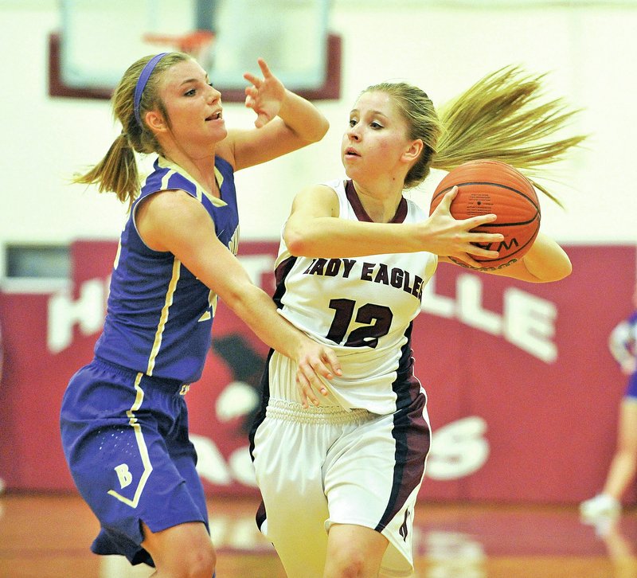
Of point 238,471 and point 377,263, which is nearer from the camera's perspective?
point 377,263

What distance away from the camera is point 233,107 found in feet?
50.1

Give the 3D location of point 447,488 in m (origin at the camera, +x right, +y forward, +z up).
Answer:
(0.97, 13.97, -1.49)

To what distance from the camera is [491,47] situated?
15.5m

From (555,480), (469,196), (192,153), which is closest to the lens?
(469,196)

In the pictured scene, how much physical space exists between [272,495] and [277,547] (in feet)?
0.75

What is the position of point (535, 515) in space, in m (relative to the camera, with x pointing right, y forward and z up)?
(1.53, 13.19, -1.60)

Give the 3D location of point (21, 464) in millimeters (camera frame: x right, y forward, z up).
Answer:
(-2275, 14312, -1343)

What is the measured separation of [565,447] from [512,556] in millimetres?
3595

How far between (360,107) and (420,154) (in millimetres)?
374

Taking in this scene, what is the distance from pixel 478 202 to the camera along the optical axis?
501 centimetres

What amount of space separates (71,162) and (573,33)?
428 cm

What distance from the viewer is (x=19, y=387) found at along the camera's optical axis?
1431 centimetres

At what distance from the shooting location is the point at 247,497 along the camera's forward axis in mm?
14023

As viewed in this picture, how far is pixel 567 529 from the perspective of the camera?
39.9 ft

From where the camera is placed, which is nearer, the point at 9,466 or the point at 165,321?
the point at 165,321

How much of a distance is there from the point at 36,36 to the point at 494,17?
3.82 meters

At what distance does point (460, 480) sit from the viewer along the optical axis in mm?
13961

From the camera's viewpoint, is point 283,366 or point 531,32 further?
point 531,32

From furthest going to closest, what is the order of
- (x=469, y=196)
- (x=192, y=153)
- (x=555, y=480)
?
(x=555, y=480), (x=192, y=153), (x=469, y=196)

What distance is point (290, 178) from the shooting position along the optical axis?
1552 cm

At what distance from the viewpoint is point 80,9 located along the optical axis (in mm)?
13945

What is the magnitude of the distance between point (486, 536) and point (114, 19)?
16.0 feet
